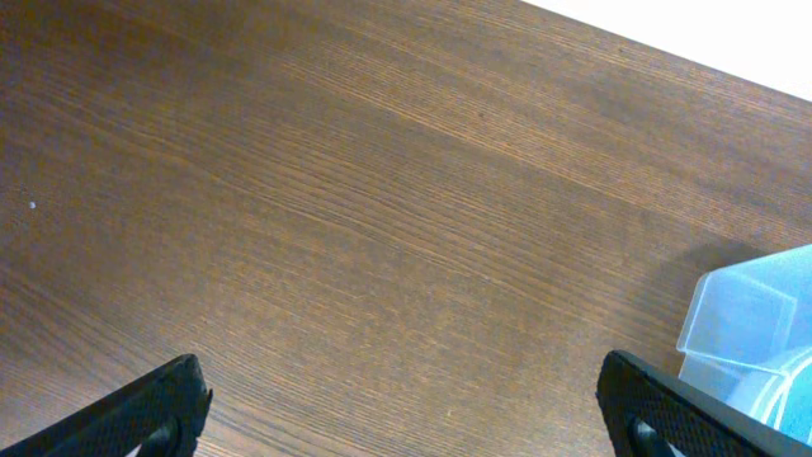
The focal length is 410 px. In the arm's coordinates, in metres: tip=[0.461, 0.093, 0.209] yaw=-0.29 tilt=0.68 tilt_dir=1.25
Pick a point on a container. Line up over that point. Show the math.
Container: at (745, 337)
Going straight down, the gripper lands at: (398, 340)
Error right in the picture ~ 0.260 m
Error up in the picture ~ 0.004 m
Picture right, in the arm's axes = (cos(yaw), sin(yaw)) = (cos(-0.29), sin(-0.29)) = (0.958, -0.286)
Picture up, in the arm's axes = (-sin(yaw), cos(yaw)) = (0.286, 0.958)
Move = error right * picture right + error up * picture up = 0.260 * (0.958, -0.286) + 0.004 * (0.286, 0.958) = (0.250, -0.071) m
Goal = tip + move = (0.461, 0.093) + (0.250, -0.071) = (0.711, 0.022) m
Length of the move = sqrt(0.250**2 + (-0.071)**2) = 0.260 m
Lined up before the move (within 0.02 m)? 0.260 >= 0.02, so no
